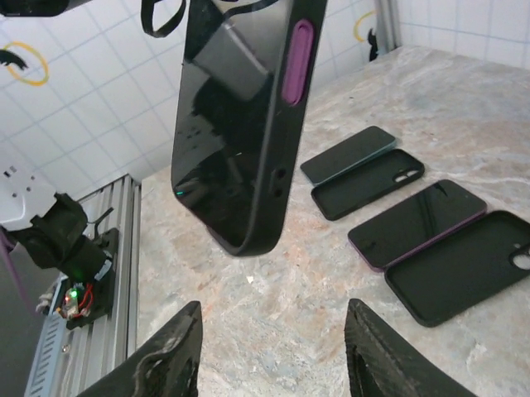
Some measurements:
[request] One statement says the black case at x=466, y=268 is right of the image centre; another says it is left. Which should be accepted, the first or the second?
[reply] the first
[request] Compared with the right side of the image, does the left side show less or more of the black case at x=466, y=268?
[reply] less
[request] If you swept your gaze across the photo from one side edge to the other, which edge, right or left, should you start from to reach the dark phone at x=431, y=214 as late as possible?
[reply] left
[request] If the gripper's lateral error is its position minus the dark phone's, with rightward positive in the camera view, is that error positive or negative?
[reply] negative
